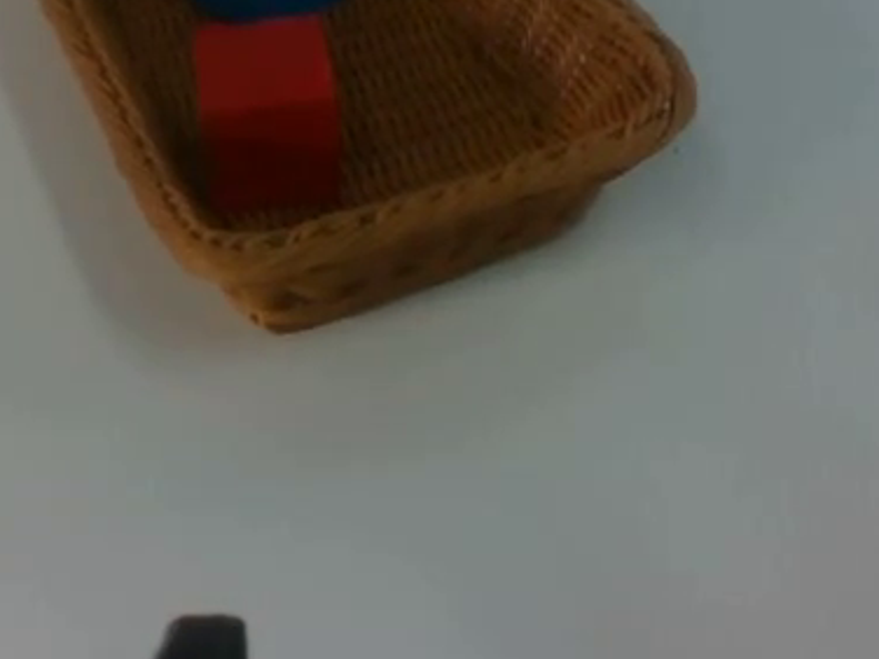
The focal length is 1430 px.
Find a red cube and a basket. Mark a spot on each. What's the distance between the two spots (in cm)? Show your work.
Red cube: at (267, 92), depth: about 50.8 cm
Basket: at (506, 80), depth: about 58.0 cm
Difference in the image plane: about 9.7 cm
Depth difference = 58.0 - 50.8 = 7.2 cm
Total distance = sqrt(difference in the image plane^2 + depth difference^2) = sqrt(9.7^2 + 7.2^2) = 12.1 cm
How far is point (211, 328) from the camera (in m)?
0.520
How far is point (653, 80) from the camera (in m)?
0.500
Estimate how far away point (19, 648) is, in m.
0.440
